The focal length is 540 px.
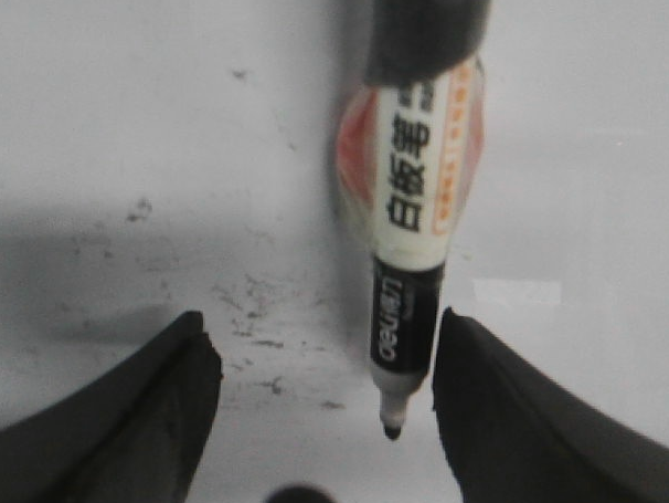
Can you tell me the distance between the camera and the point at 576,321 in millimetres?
149

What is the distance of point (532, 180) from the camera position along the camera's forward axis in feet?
0.408

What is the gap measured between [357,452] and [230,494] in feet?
0.160

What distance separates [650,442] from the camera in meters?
0.075

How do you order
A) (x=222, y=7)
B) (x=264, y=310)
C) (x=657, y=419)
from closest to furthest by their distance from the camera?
(x=222, y=7), (x=264, y=310), (x=657, y=419)

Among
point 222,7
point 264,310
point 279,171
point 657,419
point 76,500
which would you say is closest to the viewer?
point 76,500

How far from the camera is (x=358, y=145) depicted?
0.103 meters

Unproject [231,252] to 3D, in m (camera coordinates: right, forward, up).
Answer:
(-0.026, 0.135, 0.000)

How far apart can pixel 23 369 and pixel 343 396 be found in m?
0.092

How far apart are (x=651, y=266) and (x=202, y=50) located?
0.119 metres

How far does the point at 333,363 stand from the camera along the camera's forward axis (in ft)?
0.513

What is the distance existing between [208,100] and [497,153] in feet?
0.210

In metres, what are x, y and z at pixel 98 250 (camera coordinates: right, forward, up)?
(-0.058, 0.134, 0.000)

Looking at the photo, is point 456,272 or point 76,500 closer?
point 76,500

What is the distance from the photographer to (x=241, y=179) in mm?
123

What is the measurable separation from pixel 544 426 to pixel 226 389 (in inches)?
4.17

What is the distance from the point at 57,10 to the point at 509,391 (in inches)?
4.19

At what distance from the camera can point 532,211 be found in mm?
129

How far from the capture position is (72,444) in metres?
0.071

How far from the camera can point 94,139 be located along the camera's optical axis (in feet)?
0.384

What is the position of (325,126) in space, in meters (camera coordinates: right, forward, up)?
(-0.002, 0.116, 0.027)

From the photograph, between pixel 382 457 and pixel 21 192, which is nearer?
pixel 21 192

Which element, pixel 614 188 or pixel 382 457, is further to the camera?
pixel 382 457
